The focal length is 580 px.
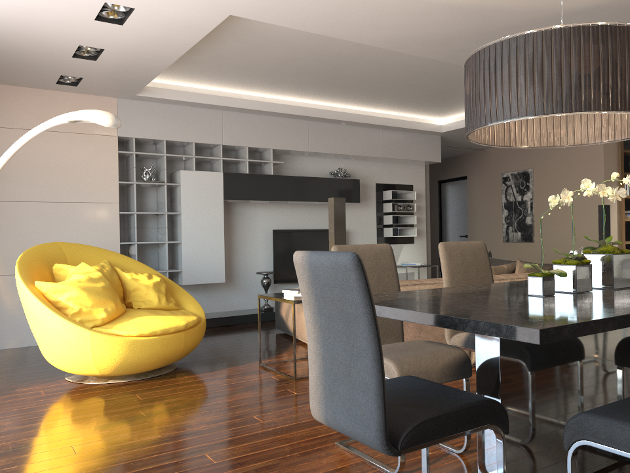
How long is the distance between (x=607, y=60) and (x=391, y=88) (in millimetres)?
4802

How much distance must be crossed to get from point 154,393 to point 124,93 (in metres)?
3.44

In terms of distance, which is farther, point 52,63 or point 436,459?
point 52,63

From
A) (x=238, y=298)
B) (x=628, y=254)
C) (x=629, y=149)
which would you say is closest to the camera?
(x=628, y=254)

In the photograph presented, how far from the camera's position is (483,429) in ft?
5.73

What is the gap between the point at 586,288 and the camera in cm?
224

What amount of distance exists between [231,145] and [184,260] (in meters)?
1.45

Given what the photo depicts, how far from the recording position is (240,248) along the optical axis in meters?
7.38

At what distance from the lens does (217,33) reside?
4853mm

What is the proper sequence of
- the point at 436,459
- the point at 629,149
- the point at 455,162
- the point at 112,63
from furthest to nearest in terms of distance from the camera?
1. the point at 455,162
2. the point at 629,149
3. the point at 112,63
4. the point at 436,459

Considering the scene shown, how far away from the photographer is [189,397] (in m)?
3.77

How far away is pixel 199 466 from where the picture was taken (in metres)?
2.63

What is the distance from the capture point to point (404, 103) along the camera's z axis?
731 cm

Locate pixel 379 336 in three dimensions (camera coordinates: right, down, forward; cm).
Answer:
(18, 27, 156)

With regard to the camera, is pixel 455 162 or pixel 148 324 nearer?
pixel 148 324

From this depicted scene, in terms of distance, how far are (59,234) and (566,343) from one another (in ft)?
17.1

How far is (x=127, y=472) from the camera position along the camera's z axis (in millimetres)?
2606

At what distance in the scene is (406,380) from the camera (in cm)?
203

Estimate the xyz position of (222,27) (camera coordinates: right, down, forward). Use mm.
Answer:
(-726, -1665, 4700)

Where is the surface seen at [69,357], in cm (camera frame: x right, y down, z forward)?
(-159, 79, 397)

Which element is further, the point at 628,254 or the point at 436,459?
the point at 436,459

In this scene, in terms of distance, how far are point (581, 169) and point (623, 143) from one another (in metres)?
0.81

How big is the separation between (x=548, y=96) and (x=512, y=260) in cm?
784
